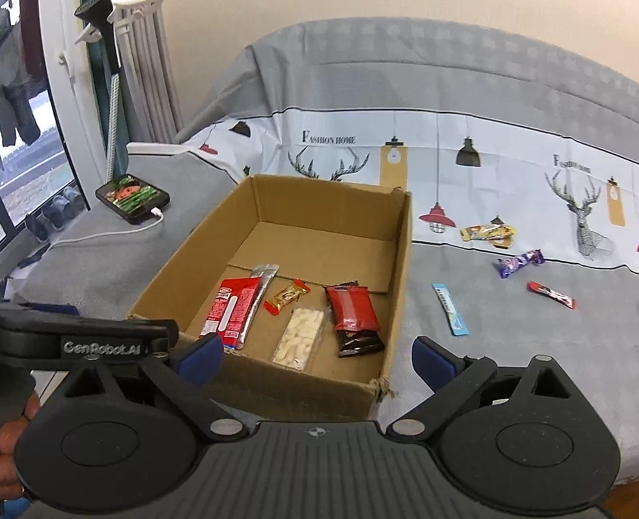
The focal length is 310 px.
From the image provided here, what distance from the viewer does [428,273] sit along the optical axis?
50.3 centimetres

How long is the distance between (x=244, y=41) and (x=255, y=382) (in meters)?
0.968

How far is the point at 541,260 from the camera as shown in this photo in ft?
1.566

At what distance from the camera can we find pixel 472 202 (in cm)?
58.4

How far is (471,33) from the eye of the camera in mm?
524

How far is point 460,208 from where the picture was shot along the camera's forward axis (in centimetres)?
59.1

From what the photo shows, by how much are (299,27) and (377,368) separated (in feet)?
2.558

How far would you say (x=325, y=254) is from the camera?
1.679ft

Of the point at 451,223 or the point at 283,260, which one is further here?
the point at 451,223

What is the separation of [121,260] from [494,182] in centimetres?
69.2

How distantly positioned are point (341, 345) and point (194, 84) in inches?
40.99

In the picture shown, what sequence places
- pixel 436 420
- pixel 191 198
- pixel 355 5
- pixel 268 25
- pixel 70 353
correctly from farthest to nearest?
pixel 268 25
pixel 355 5
pixel 191 198
pixel 70 353
pixel 436 420

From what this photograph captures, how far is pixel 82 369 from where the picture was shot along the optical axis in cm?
7.1

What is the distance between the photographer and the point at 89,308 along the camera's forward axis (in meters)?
0.301

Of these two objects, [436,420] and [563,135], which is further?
[563,135]

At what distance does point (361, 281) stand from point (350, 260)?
49mm

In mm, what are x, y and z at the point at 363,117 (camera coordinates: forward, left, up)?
(642, -100, 321)

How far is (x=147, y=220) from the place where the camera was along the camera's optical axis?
400mm

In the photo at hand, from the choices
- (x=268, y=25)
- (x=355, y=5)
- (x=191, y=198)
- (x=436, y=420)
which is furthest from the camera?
(x=268, y=25)

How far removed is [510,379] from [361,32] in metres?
0.781

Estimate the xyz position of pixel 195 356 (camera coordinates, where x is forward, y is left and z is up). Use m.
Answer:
(0.108, 0.047, -0.037)

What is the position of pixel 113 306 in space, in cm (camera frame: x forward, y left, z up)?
(32.8, 26.3, -5.9)

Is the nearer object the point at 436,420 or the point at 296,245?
the point at 436,420
